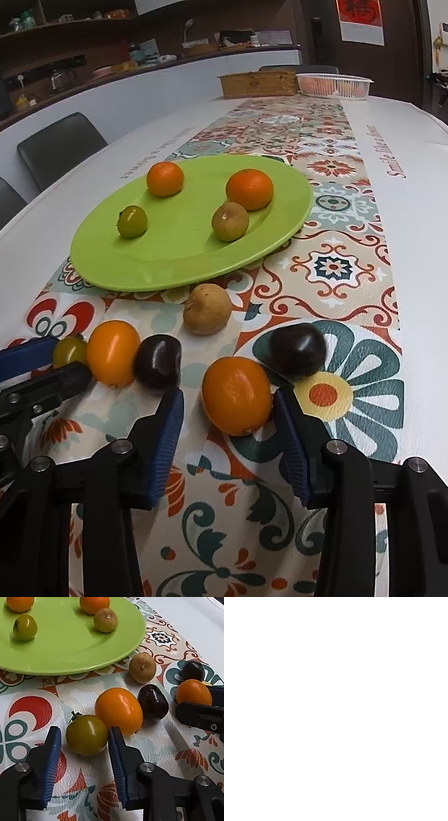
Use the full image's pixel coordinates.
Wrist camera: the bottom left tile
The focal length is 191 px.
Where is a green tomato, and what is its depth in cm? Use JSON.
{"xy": [86, 734], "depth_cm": 11.3}
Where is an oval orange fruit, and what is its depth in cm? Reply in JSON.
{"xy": [118, 709], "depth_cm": 12.5}
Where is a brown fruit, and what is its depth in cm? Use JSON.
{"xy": [142, 668], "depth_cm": 16.1}
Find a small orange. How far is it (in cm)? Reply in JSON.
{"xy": [193, 693], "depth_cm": 13.9}
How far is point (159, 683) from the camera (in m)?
0.18
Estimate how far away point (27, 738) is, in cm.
13.2
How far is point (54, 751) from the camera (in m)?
0.10
